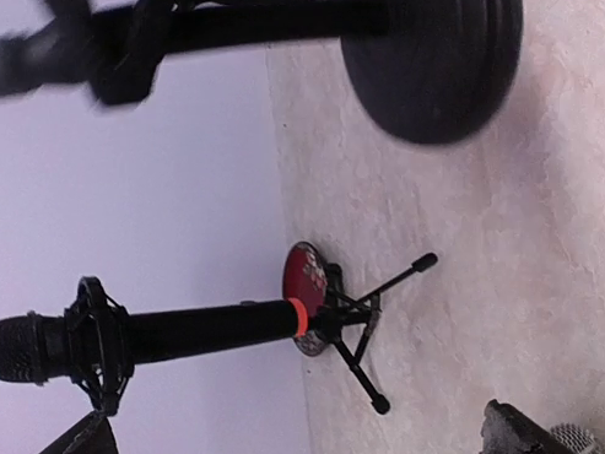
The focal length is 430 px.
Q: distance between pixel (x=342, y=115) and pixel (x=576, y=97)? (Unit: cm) 31.9 centimetres
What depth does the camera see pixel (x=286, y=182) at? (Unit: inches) 27.3 inches
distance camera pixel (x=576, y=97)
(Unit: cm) 23.6 centimetres
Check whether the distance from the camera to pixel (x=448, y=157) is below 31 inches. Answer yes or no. Yes
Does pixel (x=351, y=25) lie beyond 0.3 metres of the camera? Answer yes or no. No
